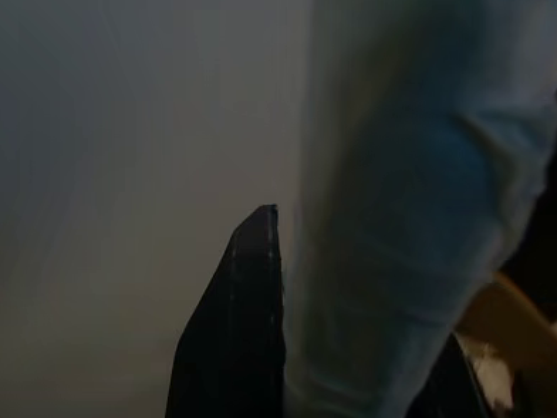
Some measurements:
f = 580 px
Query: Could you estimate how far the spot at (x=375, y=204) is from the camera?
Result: 6.0cm
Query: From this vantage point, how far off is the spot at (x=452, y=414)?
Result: 6.6cm
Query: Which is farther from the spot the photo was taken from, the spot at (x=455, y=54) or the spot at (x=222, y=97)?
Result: the spot at (x=222, y=97)
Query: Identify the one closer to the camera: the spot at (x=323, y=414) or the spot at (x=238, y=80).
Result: the spot at (x=323, y=414)
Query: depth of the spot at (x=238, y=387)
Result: 6.6cm
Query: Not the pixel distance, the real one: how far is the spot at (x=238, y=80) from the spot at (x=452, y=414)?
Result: 25.7cm
